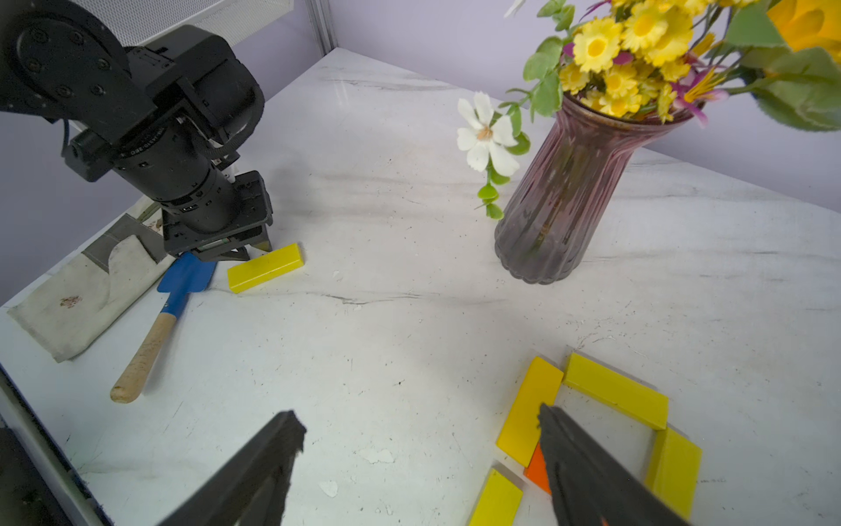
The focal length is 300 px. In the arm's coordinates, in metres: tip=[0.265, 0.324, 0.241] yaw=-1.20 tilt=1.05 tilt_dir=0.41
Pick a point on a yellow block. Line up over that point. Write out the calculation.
Yellow block: at (518, 439)
Where the gripper would land: (431, 454)
Offset right in the picture ≈ 0.081 m
Offset up in the picture ≈ 0.012 m
Picture right, in the arm's axes = (cos(yaw), sin(yaw)) = (cos(-1.20), sin(-1.20)) = (0.362, -0.932)
Picture up, in the arm's axes = (-sin(yaw), cos(yaw)) = (0.932, 0.362)
Move = offset right × picture right + offset up × picture up = 0.081 × (0.362, -0.932) + 0.012 × (0.932, 0.362) = (0.041, -0.071) m
Goal = tip + move = (0.265, 0.324) + (0.041, -0.071) = (0.306, 0.253) m
Distance to move = √(0.041² + (-0.071)²) = 0.082 m
Already lined up (within 0.02 m)? 0.082 ≥ 0.02, so no
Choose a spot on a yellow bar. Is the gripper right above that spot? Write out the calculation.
Yellow bar: at (500, 497)
Where the gripper would land: (431, 454)
Offset right in the picture ≈ 0.061 m
Offset up in the picture ≈ -0.029 m
Picture right, in the arm's axes = (cos(yaw), sin(yaw)) = (cos(-1.20), sin(-1.20)) = (0.362, -0.932)
Picture up, in the arm's axes = (-sin(yaw), cos(yaw)) = (0.932, 0.362)
Move = offset right × picture right + offset up × picture up = 0.061 × (0.362, -0.932) + (-0.029) × (0.932, 0.362) = (-0.005, -0.067) m
Goal = tip + move = (0.265, 0.324) + (-0.005, -0.067) = (0.260, 0.257) m
Distance to move = √((-0.005)² + (-0.067)²) = 0.067 m
Lined up (within 0.02 m)? 0.067 ≥ 0.02, so no
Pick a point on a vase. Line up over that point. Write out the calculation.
Vase: at (556, 207)
Where the gripper would land: (431, 454)
Offset right in the picture ≈ 0.125 m
Offset up in the picture ≈ 0.185 m
Picture right, in the arm's axes = (cos(yaw), sin(yaw)) = (cos(-1.20), sin(-1.20)) = (0.362, -0.932)
Picture up, in the arm's axes = (-sin(yaw), cos(yaw)) = (0.932, 0.362)
Move = offset right × picture right + offset up × picture up = 0.125 × (0.362, -0.932) + 0.185 × (0.932, 0.362) = (0.218, -0.050) m
Goal = tip + move = (0.265, 0.324) + (0.218, -0.050) = (0.483, 0.274) m
Distance to move = √(0.218² + (-0.050)²) = 0.224 m
Already lined up (within 0.02 m)? 0.224 ≥ 0.02, so no
